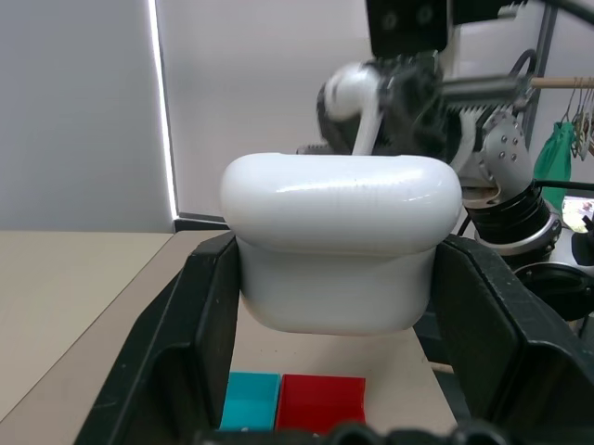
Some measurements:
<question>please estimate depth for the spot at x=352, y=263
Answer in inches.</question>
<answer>3.5 inches.</answer>
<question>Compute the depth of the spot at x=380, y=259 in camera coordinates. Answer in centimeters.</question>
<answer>8.8 centimeters.</answer>
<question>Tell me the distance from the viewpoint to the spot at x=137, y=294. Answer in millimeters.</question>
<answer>517 millimeters.</answer>
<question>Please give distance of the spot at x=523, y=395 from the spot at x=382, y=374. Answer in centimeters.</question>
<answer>32.3 centimeters.</answer>
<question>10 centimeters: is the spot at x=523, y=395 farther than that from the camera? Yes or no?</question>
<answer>No.</answer>
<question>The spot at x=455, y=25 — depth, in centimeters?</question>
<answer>16.8 centimeters.</answer>
